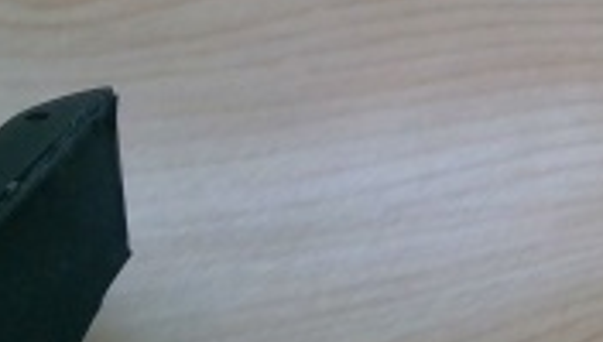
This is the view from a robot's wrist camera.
estimated depth of point x=395, y=162:
15.1 centimetres
point x=433, y=39 or point x=207, y=176 farther away:
Point x=433, y=39
point x=214, y=97 depth from viewpoint:
14.6 centimetres
